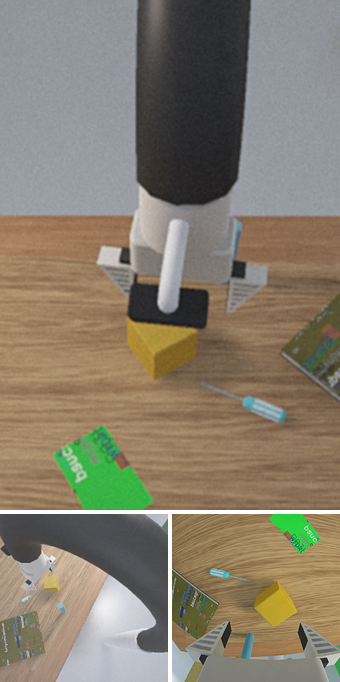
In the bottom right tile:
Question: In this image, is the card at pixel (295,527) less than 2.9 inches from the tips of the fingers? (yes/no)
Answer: no

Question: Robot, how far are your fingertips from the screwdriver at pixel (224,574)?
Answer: 4.9 inches

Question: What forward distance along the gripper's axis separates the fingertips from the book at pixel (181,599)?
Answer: 3.7 inches

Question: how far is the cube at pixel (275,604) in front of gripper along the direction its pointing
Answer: 1.9 inches

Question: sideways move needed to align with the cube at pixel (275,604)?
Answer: 0.6 inches right

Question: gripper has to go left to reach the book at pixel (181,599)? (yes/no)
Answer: yes

